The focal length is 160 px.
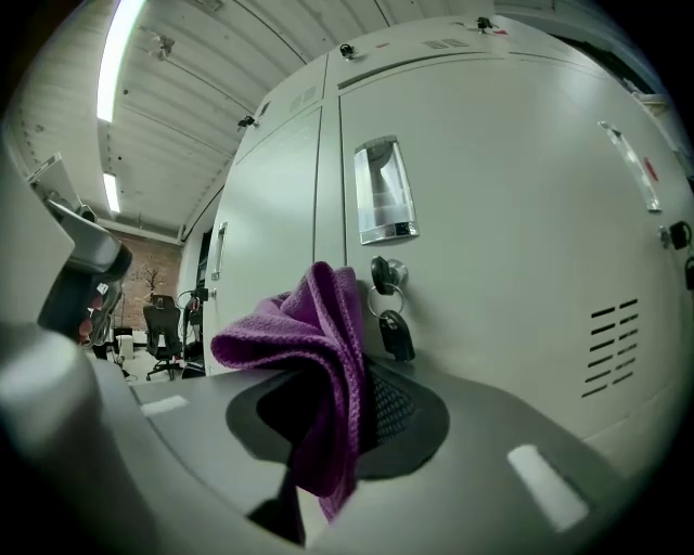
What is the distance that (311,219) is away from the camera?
0.154m

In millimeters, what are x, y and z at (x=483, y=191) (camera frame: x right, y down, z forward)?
(95, -58, 86)

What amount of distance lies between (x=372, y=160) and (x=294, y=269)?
12.6cm

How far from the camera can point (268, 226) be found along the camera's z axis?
0.619 ft

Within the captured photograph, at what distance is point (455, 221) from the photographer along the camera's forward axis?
0.094 metres

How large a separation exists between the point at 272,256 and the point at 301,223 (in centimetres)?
5.1

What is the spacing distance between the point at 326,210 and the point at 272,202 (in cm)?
9.7

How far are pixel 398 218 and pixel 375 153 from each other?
0.243 feet

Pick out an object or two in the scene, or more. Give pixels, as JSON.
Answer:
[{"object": "purple cloth", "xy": [308, 336]}, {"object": "locker door", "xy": [510, 216]}]

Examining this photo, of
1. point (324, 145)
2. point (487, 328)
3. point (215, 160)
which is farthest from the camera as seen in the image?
point (215, 160)

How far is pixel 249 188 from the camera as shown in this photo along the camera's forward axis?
23.8 cm

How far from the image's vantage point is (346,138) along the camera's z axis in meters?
0.151

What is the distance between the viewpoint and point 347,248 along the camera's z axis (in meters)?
0.130

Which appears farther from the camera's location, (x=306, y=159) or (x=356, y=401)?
(x=306, y=159)

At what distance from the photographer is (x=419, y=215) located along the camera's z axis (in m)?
0.107

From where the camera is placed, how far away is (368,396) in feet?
0.275

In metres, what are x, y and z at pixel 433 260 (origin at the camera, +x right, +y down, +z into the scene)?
(0.057, -0.009, 0.099)

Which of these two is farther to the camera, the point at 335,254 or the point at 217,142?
the point at 217,142
